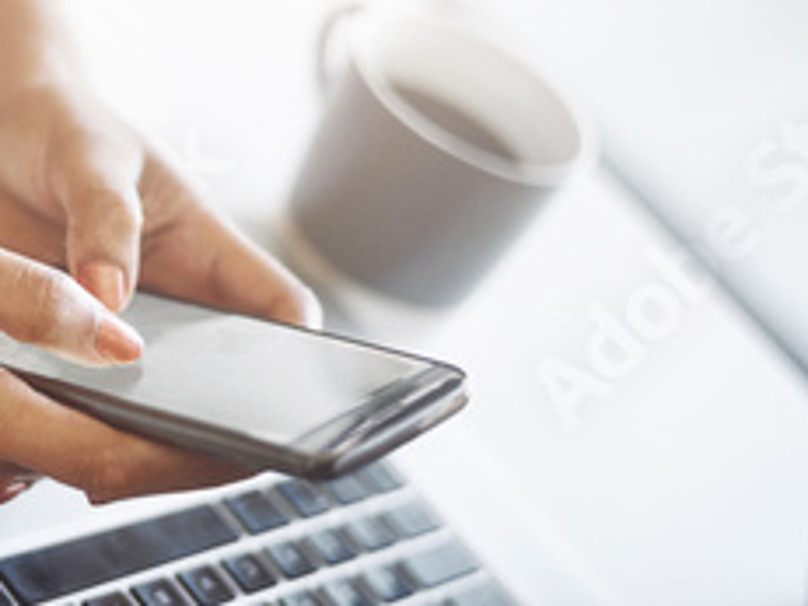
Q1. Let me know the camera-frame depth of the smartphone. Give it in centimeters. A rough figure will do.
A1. 68 centimeters.

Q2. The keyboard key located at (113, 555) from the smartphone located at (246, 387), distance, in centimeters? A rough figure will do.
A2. 7 centimeters.

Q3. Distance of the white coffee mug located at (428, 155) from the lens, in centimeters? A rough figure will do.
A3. 84 centimeters.

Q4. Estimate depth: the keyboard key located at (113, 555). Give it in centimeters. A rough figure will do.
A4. 71 centimeters.

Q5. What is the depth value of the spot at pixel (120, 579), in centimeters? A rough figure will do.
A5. 71 centimeters.

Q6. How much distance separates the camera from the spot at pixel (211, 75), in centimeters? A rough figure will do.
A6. 99 centimeters.

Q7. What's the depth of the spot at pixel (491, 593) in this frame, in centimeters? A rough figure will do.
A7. 78 centimeters.

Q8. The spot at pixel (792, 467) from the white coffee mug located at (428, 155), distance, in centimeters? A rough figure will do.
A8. 23 centimeters.

